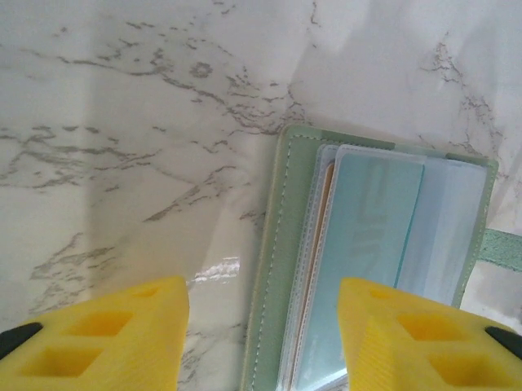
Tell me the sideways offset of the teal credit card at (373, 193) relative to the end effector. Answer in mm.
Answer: Something like 42 mm to the right.
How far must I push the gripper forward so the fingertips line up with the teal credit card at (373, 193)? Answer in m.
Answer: It's 0.040 m.
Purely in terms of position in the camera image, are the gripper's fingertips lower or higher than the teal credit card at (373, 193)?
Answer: The gripper's fingertips are lower in the camera image.
